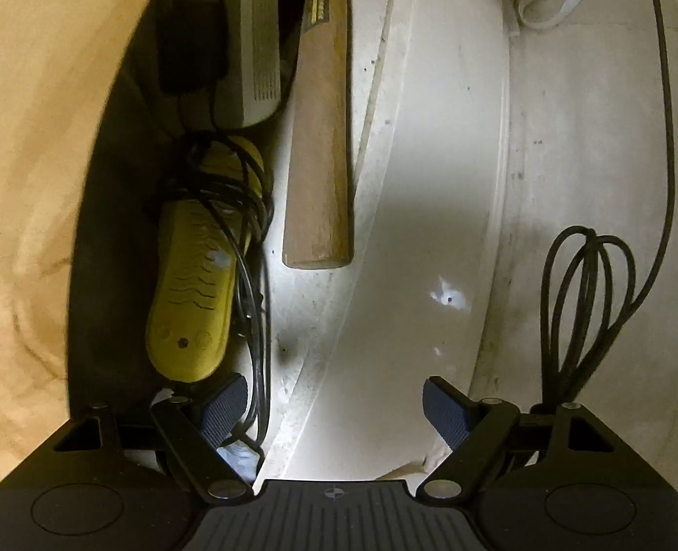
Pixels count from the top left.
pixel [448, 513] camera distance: 5.1 centimetres
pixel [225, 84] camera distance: 19.6 centimetres
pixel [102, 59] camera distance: 7.4 centimetres
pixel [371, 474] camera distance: 19.7 centimetres
